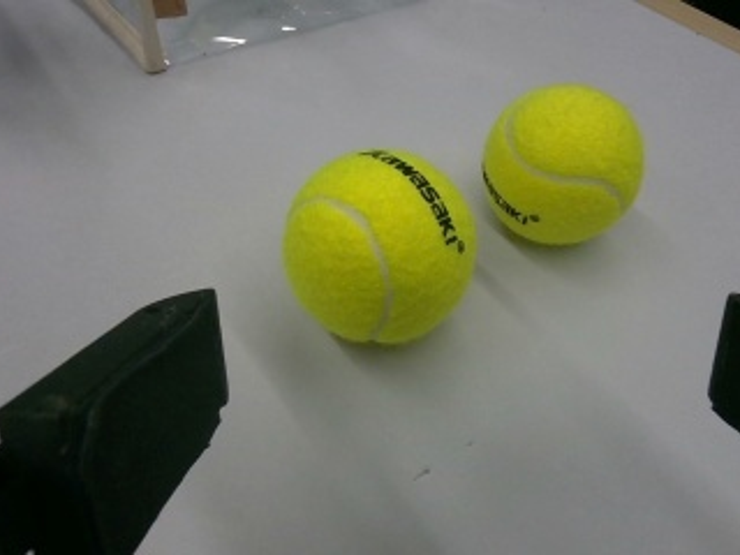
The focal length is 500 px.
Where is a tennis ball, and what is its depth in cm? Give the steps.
Position in the image: (380, 239)
Edges: (311, 178), (447, 314)
Size in the image = √((447 - 311)² + (314 - 178)²) = 192 px
True size ≈ 6.1 cm
Distance = focal length · true size / size in the image = 500 · 6.1 / 192 = 15.9 cm
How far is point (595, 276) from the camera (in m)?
0.23
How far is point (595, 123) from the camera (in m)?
0.19
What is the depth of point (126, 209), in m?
0.22
